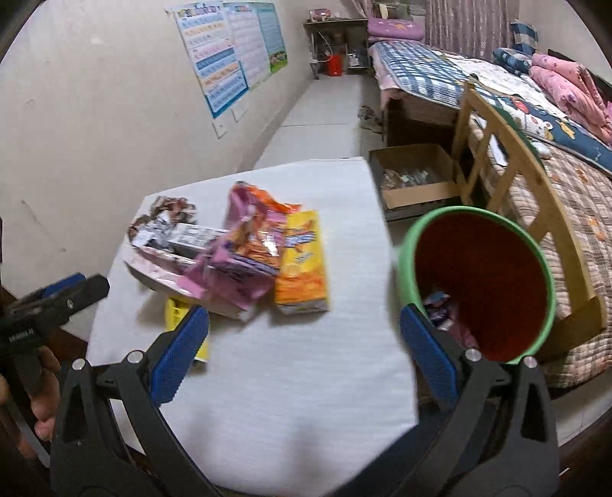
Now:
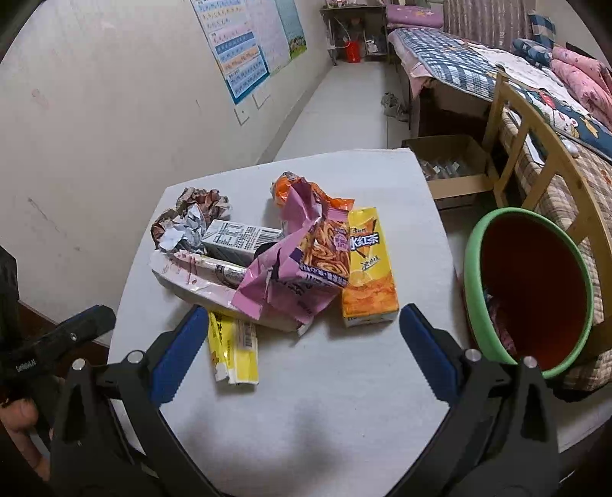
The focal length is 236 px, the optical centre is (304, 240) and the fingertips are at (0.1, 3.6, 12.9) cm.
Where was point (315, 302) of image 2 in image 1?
[252, 290]
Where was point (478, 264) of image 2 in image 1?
[412, 259]
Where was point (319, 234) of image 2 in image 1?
[255, 231]
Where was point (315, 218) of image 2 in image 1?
[248, 216]
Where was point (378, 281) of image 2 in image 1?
[309, 273]
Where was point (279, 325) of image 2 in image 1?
[225, 311]
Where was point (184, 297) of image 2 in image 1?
[150, 285]
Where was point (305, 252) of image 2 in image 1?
[236, 244]
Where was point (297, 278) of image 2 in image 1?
[227, 264]
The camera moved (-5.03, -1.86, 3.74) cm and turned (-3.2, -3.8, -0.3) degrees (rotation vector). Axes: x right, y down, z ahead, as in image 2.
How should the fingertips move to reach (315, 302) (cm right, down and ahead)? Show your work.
In image 1: (252, 290)
Lens distortion: small
Without the rotation = (252, 290) rotated by (3.2, 3.8, 0.3) degrees = (268, 276)
Shift in x = 268 - 315 = -47 px
Pixels from centre = 268 - 304 = -36 px
Depth = (focal length × move right - pixels from centre × move ahead) / shift = (236 × (-5.03) - (-36) × 3.74) / (-47) = (-1187.08 - (-134.64)) / (-47) = -1052.44 / (-47) = 22.4 cm
Right of the camera ≈ 1.1 cm
Down from the camera ≈ 6.0 cm
Offset = (right, down, depth) - fingertips = (1.1, 6.0, 22.4) - (0.1, 3.6, 12.9) = (1.0, 2.4, 9.5) cm
Between the fingers? no
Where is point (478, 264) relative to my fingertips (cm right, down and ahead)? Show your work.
In image 1: (412, 259)
Lens distortion: too large to triangulate
Estimated depth ≈ 20.3 cm
Right of the camera ≈ 18.7 cm
Down from the camera ≈ 2.6 cm
Offset = (right, down, depth) - fingertips = (18.7, 2.6, 20.3) - (0.1, 3.6, 12.9) = (18.6, -1.0, 7.4) cm
Between the fingers? no
